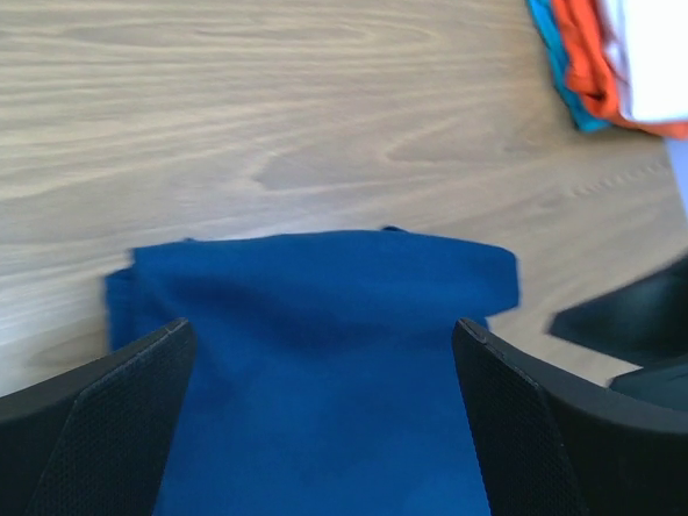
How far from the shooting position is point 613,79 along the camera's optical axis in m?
0.43

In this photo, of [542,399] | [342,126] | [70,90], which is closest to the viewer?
[542,399]

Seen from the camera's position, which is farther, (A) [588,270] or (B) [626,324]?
(A) [588,270]

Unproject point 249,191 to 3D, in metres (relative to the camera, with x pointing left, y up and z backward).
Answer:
(0.059, 0.041, -0.283)

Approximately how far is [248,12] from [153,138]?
0.11m

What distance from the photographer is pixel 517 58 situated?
44.5 cm

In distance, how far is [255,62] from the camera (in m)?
0.30

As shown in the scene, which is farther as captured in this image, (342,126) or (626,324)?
(342,126)

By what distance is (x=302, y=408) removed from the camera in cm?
24.6

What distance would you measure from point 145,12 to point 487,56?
0.29 m

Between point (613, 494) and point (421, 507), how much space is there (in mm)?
251

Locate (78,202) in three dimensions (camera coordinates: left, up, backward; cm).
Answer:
(13.8, 2.9, -23.4)

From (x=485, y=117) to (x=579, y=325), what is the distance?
228 mm

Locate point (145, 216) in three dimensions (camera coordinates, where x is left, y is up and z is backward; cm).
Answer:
(10.9, 2.3, -25.0)

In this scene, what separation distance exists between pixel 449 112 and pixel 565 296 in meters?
0.20

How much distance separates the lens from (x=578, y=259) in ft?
1.45

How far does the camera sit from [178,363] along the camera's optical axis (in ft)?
0.44

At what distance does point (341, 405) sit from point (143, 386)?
0.554 feet

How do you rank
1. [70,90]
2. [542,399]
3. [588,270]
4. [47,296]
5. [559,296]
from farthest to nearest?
[588,270], [559,296], [70,90], [47,296], [542,399]

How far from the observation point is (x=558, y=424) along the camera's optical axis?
0.252 ft

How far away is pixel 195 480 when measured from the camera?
208 millimetres

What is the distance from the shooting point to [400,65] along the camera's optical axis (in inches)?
14.36

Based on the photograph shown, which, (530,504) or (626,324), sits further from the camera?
(626,324)
